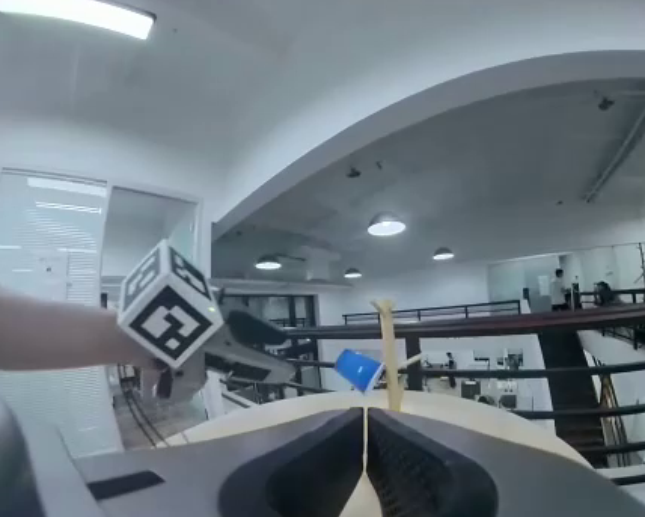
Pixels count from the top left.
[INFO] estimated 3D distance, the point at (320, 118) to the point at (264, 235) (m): 3.9
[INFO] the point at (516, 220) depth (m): 4.2
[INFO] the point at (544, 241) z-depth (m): 3.8
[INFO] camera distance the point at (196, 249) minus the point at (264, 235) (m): -3.0
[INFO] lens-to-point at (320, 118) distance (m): 1.5
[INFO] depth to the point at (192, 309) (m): 0.2
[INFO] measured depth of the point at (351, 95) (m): 1.3
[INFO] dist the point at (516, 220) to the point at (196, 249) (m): 6.1
